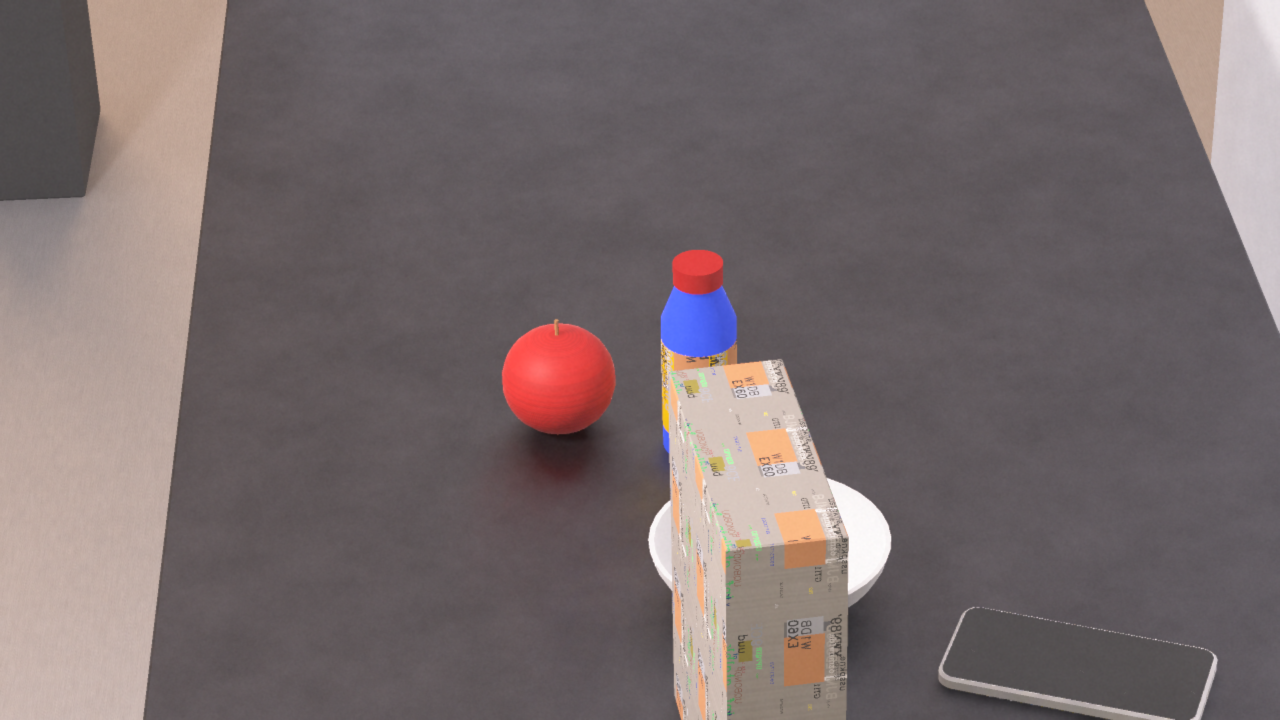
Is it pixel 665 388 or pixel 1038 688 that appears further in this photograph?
pixel 665 388

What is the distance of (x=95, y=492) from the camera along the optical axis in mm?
3107

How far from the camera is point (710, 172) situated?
2.310 meters

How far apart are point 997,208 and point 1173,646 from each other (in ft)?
1.653

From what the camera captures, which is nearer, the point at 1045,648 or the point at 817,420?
the point at 1045,648

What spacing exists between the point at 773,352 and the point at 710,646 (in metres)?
0.482

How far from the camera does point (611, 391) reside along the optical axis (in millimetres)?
2022

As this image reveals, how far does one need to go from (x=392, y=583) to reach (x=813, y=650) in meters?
0.377

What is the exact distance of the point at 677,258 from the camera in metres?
1.963

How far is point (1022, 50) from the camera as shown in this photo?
8.054ft

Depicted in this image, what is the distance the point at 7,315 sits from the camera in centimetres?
337.7

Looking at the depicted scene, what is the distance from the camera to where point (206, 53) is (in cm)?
386.0

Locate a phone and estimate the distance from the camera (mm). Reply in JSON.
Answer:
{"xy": [1076, 668], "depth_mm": 1817}

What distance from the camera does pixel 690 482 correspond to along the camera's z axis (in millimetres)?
1664

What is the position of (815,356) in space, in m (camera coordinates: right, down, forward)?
(0.112, -0.002, 2.106)

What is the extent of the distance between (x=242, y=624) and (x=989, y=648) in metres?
0.423

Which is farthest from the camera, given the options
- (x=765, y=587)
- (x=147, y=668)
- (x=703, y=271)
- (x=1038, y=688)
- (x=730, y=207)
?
(x=147, y=668)

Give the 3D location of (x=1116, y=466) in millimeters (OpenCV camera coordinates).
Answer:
(288, 64, 1995)
